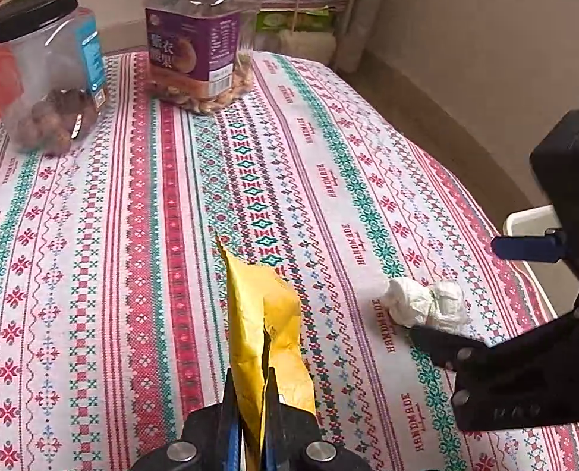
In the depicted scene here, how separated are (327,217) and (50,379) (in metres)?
0.24

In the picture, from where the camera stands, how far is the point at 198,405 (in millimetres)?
195

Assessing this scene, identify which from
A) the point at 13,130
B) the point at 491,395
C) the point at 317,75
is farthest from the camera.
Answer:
the point at 317,75

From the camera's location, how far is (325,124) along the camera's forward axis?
0.37 m

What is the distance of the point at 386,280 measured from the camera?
10.74 inches

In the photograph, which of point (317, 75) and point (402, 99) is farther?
point (402, 99)

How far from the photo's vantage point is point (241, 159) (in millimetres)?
334

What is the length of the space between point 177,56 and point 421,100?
78.1 cm

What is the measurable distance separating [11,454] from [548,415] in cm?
28.7

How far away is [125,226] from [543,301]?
386 millimetres

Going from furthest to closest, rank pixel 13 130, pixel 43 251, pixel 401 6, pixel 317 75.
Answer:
pixel 401 6 > pixel 317 75 > pixel 13 130 > pixel 43 251

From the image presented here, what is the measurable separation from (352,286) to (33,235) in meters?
0.26

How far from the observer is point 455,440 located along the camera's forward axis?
8.01 inches

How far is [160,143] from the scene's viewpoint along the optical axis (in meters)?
0.33

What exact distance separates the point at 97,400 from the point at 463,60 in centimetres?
96.2

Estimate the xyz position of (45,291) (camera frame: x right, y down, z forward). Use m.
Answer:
(-0.174, 0.035, 0.218)

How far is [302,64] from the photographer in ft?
1.60

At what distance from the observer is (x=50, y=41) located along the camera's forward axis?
227mm

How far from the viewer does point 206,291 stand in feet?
0.80

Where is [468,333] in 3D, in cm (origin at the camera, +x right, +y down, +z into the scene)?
(14.4, 7.2, 25.9)

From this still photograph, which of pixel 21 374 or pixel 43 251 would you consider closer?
pixel 21 374

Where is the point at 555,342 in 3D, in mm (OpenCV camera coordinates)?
(122, 41, 128)

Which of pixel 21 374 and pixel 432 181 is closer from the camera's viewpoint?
pixel 21 374
